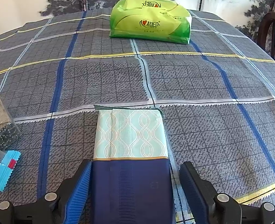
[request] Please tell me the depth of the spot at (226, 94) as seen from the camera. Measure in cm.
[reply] Approx. 18.4 cm
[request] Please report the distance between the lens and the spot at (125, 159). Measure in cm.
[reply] Approx. 11.2 cm
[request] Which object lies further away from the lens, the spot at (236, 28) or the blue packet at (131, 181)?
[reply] The spot at (236, 28)
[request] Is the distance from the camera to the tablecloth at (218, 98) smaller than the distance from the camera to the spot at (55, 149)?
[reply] No
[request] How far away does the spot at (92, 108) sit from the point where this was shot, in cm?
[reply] Approx. 16.2 cm
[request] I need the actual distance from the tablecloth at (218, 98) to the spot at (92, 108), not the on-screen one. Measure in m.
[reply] Approx. 0.138 m
